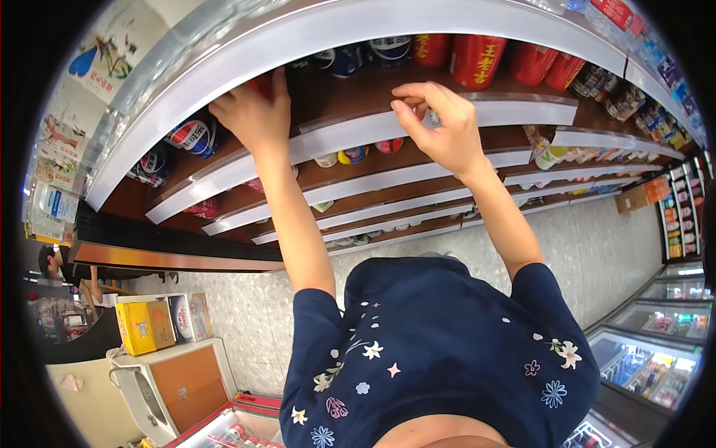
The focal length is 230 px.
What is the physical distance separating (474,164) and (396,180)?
265mm

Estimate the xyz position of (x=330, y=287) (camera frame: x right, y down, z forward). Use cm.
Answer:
(-6.4, 7.7, 35.1)

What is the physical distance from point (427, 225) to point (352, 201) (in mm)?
668

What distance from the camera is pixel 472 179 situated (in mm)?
233

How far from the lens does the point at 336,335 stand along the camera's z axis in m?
0.285

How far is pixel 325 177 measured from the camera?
1.724ft

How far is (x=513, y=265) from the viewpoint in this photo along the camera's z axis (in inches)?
12.85

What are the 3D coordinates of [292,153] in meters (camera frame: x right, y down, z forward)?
(-0.112, -0.121, 0.294)

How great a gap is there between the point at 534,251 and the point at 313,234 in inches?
13.00

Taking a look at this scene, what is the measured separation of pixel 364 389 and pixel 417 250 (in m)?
1.365

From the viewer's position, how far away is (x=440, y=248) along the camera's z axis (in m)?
1.471

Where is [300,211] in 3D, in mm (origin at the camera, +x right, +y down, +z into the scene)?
(-90, -35, 278)

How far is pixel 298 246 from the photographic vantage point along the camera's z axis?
0.299 metres

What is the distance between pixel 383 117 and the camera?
25.6 cm

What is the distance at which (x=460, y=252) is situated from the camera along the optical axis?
4.682 feet

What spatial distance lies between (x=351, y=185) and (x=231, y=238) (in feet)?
1.795

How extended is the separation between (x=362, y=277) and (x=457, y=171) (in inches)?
13.48

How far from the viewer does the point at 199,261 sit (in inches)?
59.91
